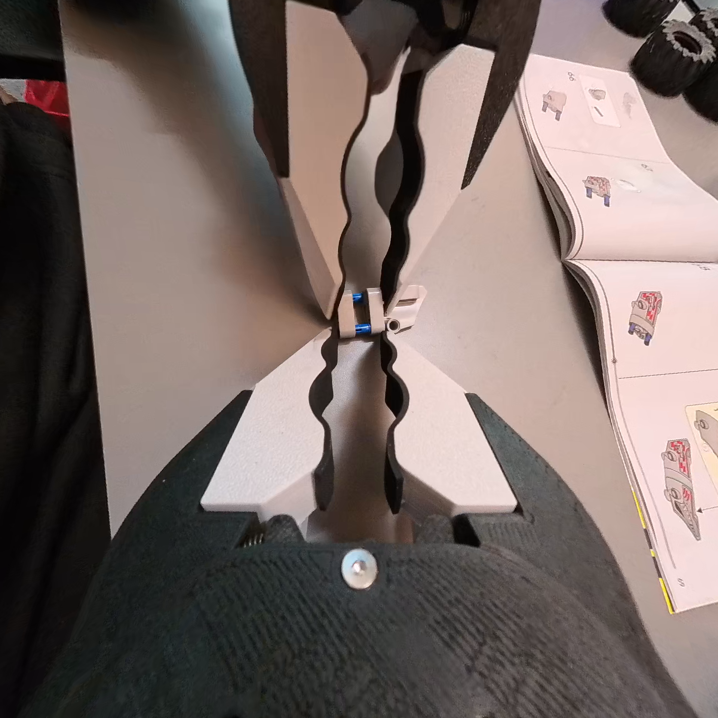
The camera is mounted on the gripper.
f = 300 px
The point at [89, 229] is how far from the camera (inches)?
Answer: 5.9 in.
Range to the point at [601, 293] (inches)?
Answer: It's about 6.9 in away.
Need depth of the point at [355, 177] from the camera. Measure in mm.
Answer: I'd estimate 186 mm.
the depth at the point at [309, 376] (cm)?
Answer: Somewhere near 10.0 cm.
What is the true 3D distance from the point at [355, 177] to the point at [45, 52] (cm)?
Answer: Just about 24.4 cm.
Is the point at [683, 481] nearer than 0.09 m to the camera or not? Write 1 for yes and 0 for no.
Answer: 0
